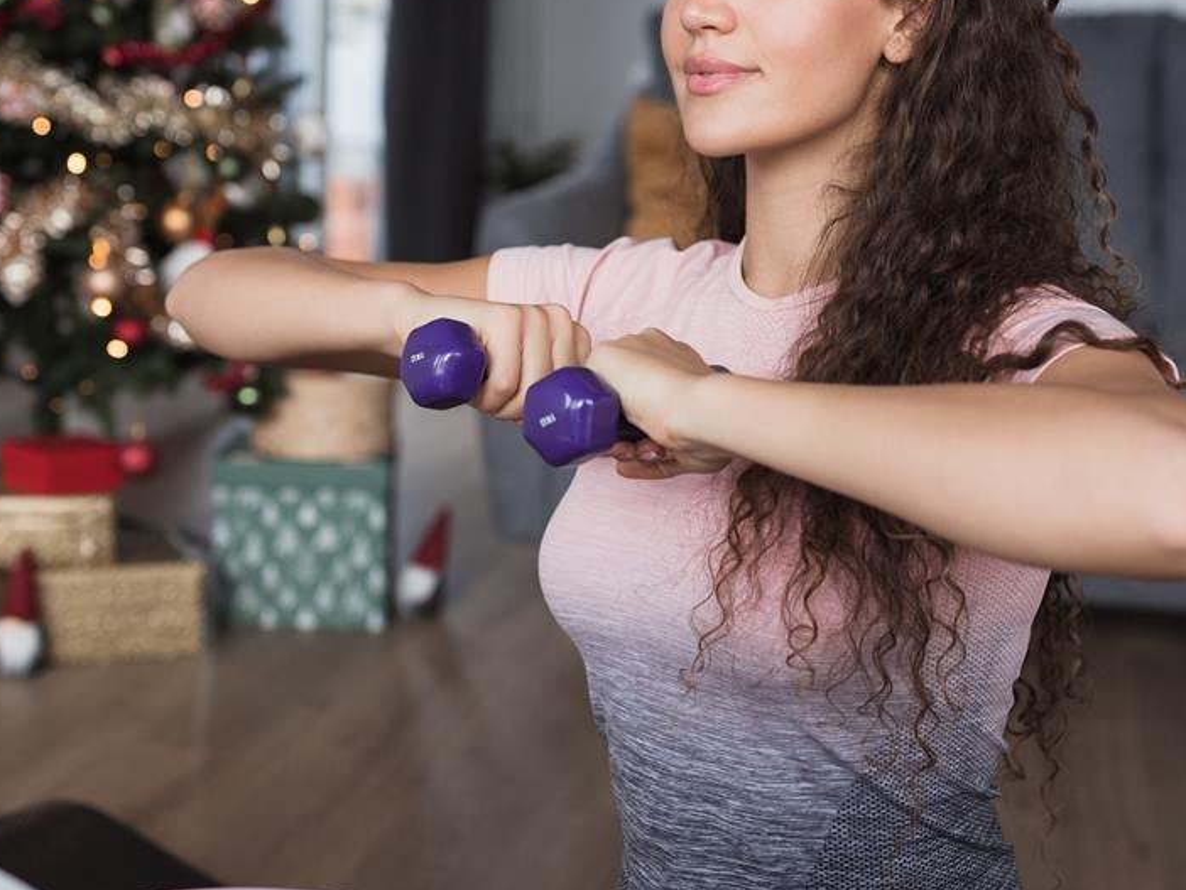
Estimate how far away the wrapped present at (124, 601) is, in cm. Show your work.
Opposite edges: (38, 592), (210, 592)
Physical span ~ 25.7 cm
Apparent span = 210 - 38 = 172 px
Focal length ~ 1910 px
Distance = focal length * physical span / apparent span = 1910 * 25.7 / 172 = 285.4 cm
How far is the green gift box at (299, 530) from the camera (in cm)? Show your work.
Opposite edges: (207, 541), (392, 541)
Physical span ~ 29.4 cm
Apparent span = 392 - 207 = 185 px
Distance = focal length * physical span / apparent span = 1910 * 29.4 / 185 = 303.5 cm
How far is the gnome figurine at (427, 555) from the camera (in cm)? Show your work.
Opposite edges: (436, 510), (420, 616)
Physical span ~ 17.4 cm
Apparent span = sqrt((436 - 420)**2 + (616 - 510)**2) = 107 px
Distance = focal length * physical span / apparent span = 1910 * 17.4 / 107 = 310.6 cm
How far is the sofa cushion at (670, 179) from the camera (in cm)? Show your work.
Opposite edges: (649, 92), (653, 240)
Physical span ~ 28.0 cm
Apparent span = sqrt((653 - 649)**2 + (240 - 92)**2) = 148 px
Distance = focal length * physical span / apparent span = 1910 * 28.0 / 148 = 361.4 cm
